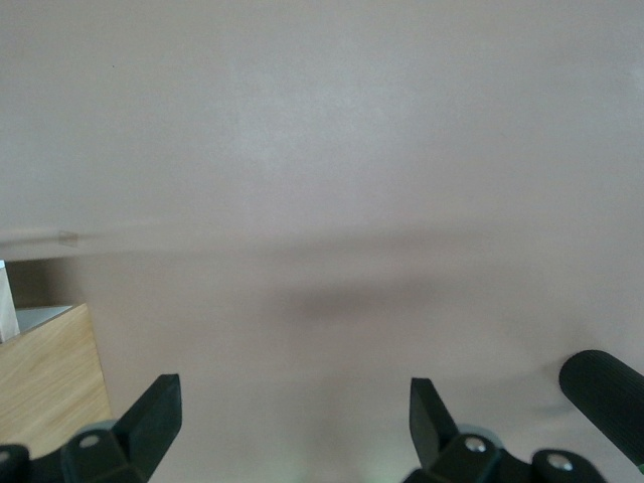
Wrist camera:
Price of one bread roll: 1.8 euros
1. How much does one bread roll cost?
One bread roll costs 1.8 euros.
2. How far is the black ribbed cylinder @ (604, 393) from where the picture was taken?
Approx. 20.7 inches.
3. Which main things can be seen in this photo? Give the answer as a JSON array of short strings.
["black gripper fingers", "black cylinder", "light wooden panel", "pale glossy surface"]
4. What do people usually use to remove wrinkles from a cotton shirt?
An iron
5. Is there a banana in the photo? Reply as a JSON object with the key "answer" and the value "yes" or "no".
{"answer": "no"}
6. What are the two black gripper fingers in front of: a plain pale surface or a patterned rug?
A plain pale surface
